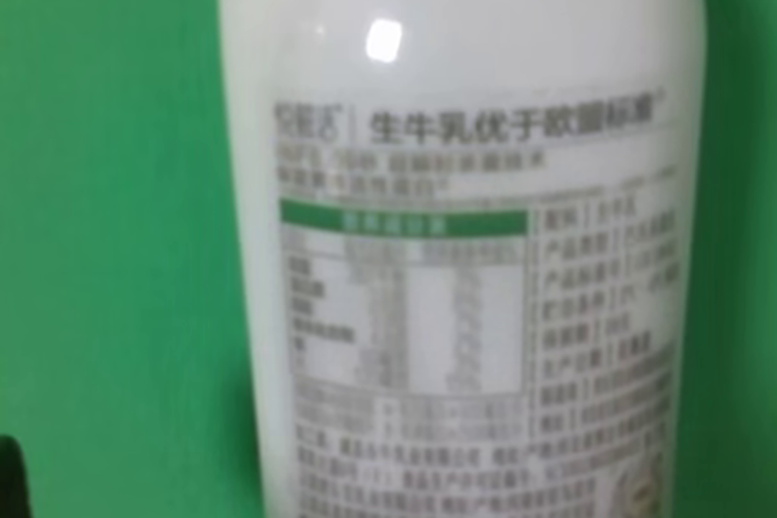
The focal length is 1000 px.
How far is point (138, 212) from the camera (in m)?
0.16
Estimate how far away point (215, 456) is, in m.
0.17
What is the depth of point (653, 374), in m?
0.12
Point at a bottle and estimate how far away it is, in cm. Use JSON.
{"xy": [464, 235], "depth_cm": 10.1}
